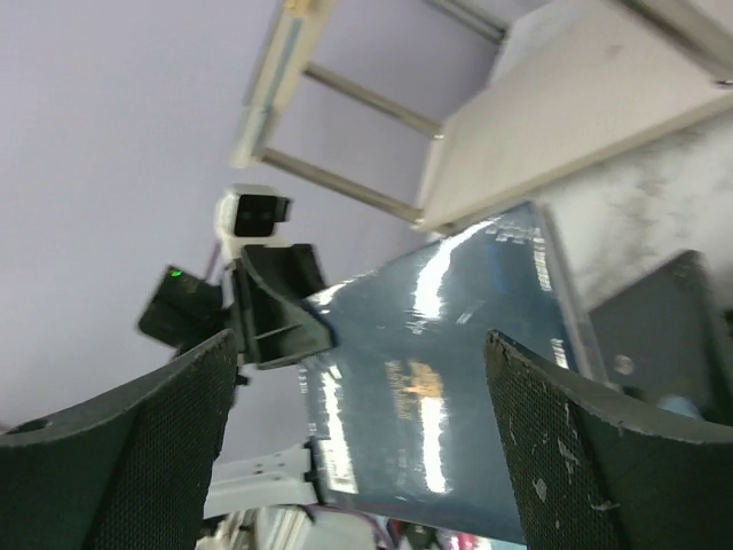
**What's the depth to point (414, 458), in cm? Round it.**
The z-distance from the camera to point (414, 458) is 25 cm.

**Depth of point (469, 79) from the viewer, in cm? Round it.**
Relative to the camera, point (469, 79) sits at a depth of 88 cm.

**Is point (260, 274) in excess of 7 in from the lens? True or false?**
true

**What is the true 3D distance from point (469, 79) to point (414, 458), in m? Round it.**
In the real scene, point (469, 79) and point (414, 458) are separated by 0.82 m, point to point.

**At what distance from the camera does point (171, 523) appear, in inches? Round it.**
Looking through the camera, point (171, 523) is about 4 in away.

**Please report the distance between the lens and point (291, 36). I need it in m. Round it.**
In camera coordinates, point (291, 36) has a depth of 0.36 m.

